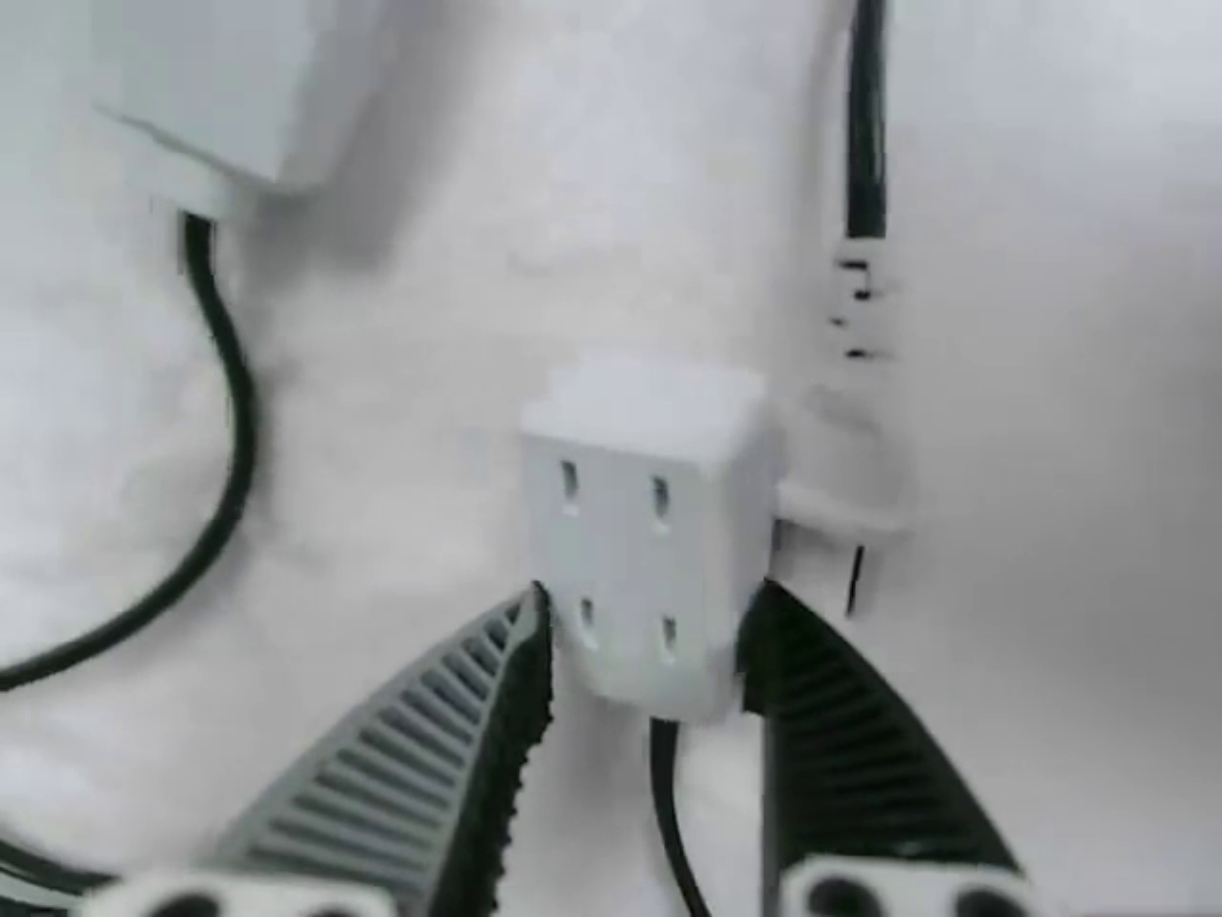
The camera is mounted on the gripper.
[request] Is the white outlet block located at (x=648, y=507) more than 8.4 centimetres in width?
[reply] no
[request] Estimate the real-world distance between the white outlet block located at (x=648, y=507) and the white two-prong plug located at (x=835, y=478). (in cm) Round it. Write numbers in words.
[reply] three centimetres
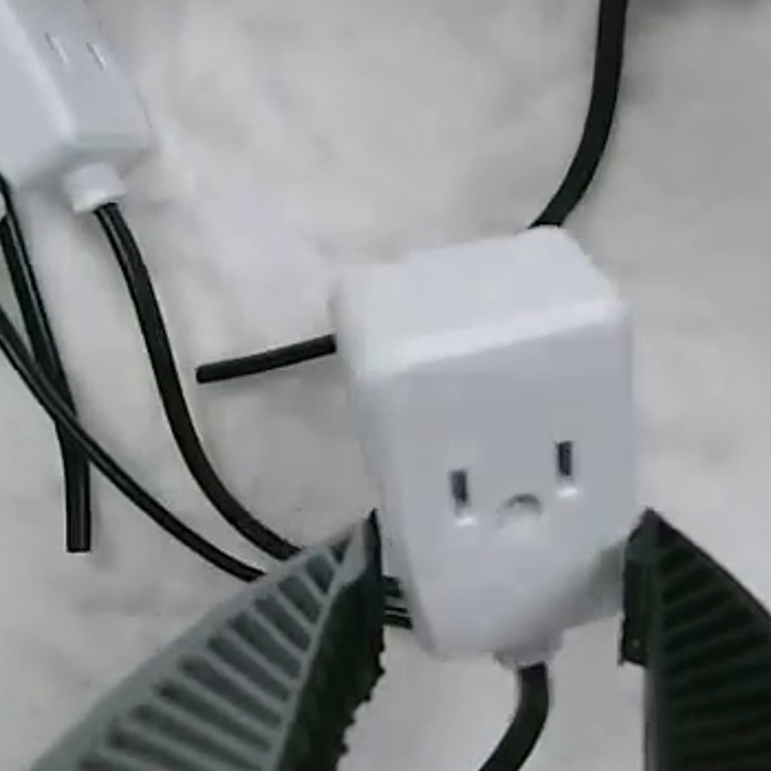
[request] Is the held socket located at (x=498, y=470) more than 1 centimetre in width?
[reply] yes
